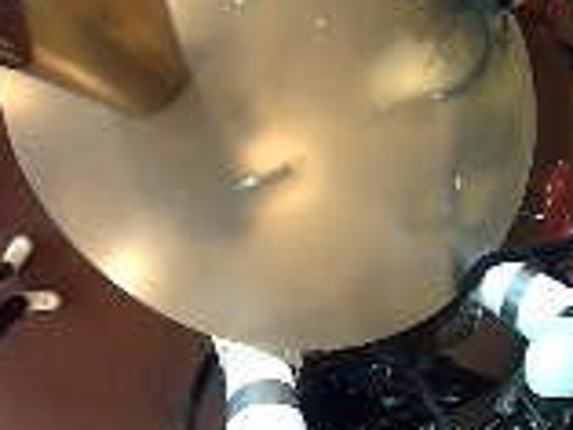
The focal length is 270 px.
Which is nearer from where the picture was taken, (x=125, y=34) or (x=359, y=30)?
(x=125, y=34)

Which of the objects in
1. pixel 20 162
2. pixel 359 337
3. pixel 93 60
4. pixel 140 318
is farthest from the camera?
pixel 140 318

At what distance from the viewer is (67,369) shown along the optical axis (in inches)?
39.99

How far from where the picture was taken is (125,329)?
3.529ft

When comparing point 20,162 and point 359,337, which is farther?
point 359,337

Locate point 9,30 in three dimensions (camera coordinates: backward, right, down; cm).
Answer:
(-5.0, -9.1, -7.1)

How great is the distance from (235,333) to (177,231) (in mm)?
159

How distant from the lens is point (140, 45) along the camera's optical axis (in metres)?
0.125

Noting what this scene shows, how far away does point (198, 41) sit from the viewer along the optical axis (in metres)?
0.263

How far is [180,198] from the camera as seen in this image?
0.292m

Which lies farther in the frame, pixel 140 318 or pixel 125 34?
pixel 140 318

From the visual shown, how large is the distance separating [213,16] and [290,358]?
463mm

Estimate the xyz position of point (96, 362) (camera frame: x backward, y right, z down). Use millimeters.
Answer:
(-1057, -893, 798)

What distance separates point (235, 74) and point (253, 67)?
0.073 feet

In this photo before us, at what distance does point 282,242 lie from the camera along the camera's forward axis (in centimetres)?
33.3

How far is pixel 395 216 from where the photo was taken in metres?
0.365

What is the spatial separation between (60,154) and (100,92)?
0.546ft

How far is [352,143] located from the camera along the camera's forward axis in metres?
0.331

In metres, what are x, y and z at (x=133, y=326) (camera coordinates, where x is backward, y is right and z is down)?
(-1.084, -0.674, 0.544)

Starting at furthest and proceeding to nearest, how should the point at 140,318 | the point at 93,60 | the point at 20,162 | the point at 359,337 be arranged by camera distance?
the point at 140,318, the point at 359,337, the point at 20,162, the point at 93,60

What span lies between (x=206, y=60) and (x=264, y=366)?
0.391 meters

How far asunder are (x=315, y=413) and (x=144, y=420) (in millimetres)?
1359

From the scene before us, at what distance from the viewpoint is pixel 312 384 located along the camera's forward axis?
1.660 ft
